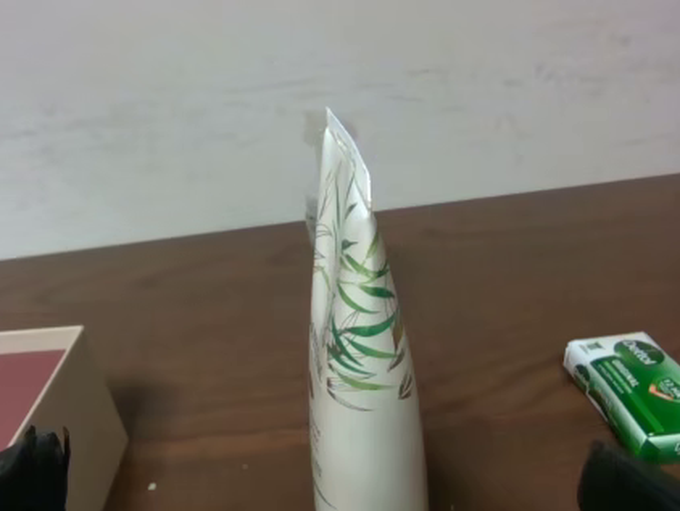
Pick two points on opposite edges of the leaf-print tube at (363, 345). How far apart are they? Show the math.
Actual span ≈ 3.2 cm
Opposite edges: (311, 349), (406, 343)
Apparent span = √((406 - 311)² + (349 - 343)²) = 95 px
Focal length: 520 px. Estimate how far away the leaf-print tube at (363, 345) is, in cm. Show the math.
Depth = focal length · actual span / apparent span = 520 · 3.2 / 95 = 17.5 cm
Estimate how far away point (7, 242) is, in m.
0.588
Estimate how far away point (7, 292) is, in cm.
53.2
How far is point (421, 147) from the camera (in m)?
0.571
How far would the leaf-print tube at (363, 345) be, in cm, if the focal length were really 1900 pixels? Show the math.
Depth = focal length · actual span / apparent span = 1900 · 3.2 / 95 = 64.0 cm
